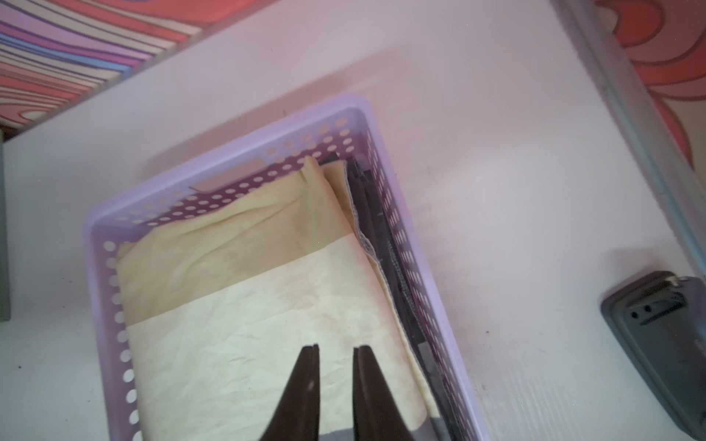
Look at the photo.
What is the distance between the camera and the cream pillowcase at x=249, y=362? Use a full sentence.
The z-distance from the camera to the cream pillowcase at x=249, y=362 is 17.3 cm.
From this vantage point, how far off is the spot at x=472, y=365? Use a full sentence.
The distance between the lens and the spot at x=472, y=365 is 21.3 cm.
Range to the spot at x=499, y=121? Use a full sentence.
Relative to the camera, the spot at x=499, y=121 sits at a depth of 23.2 cm.
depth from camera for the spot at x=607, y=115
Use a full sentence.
The camera is separated from the spot at x=607, y=115 by 22.0 cm.
